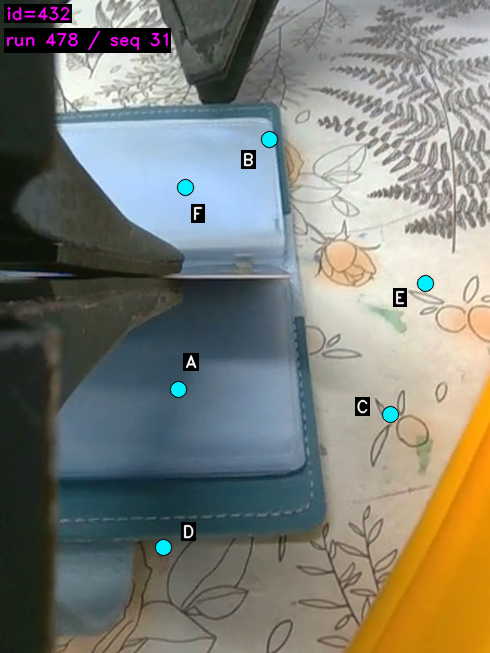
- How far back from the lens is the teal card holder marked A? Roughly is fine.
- 159 mm
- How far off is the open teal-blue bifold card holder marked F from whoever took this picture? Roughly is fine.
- 202 mm
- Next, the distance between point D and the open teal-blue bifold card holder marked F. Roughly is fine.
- 109 mm
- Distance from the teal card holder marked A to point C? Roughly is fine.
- 53 mm
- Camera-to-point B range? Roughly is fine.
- 218 mm
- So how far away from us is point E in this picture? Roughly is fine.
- 191 mm
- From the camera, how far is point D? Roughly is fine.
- 144 mm
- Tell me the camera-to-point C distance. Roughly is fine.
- 164 mm
